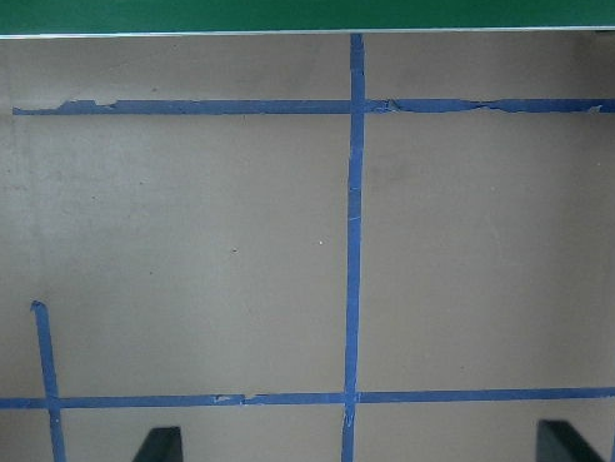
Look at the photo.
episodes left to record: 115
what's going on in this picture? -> a gripper's two dark fingertips are at the bottom edge of a view of a bare grey-brown surface marked with blue tape lines, with a green strip across the top.
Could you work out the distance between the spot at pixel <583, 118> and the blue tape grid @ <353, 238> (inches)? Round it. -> 8 in
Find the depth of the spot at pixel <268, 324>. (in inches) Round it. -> 18 in
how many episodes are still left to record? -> there are 115 episodes left to record.
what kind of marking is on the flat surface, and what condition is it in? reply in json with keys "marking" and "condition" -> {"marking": "blue tape lines forming a grid", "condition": "worn and torn in places"}
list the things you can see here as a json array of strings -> ["grey-brown flat surface", "blue tape lines", "green strip along the top edge", "two dark gripper fingertips at the bottom edge"]
